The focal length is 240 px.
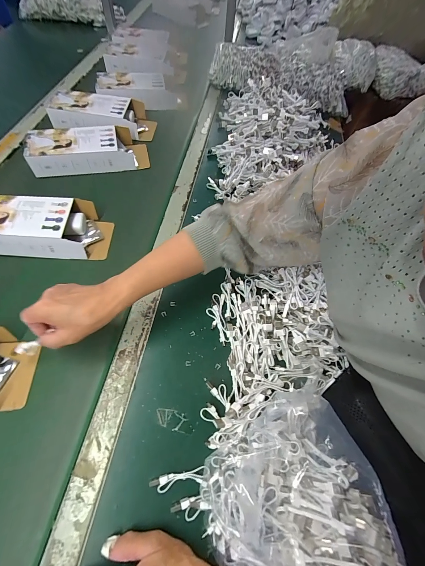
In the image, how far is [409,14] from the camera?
915 millimetres

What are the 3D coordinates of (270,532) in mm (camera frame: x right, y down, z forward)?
(63, 271, 263)

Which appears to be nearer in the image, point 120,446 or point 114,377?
point 120,446

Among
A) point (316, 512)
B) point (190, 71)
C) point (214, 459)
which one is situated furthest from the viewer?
point (190, 71)

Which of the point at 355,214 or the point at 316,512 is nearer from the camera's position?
the point at 355,214

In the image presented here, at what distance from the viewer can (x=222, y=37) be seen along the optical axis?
111.4cm

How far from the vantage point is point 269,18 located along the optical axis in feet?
3.332

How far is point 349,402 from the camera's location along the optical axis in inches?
13.16

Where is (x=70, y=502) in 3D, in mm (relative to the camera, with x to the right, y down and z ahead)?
(-172, 267, 294)

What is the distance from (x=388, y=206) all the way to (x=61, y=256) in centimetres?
50.1

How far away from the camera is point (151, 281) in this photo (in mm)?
322

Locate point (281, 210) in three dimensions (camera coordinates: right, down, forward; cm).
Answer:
(8.2, -8.6, 28.7)

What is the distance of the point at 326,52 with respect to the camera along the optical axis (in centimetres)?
78.3

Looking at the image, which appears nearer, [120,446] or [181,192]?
[120,446]

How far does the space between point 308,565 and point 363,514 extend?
0.241 feet

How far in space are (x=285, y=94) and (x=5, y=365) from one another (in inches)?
30.04

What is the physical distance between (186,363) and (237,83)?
2.761ft

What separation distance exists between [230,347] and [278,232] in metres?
0.198

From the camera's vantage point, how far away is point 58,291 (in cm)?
30.7

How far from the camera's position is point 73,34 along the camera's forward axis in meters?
0.978

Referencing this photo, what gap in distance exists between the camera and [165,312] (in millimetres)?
414

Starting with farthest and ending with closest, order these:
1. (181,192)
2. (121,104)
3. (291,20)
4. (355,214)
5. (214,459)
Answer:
(291,20)
(121,104)
(181,192)
(214,459)
(355,214)

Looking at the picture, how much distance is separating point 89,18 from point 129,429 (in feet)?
4.665
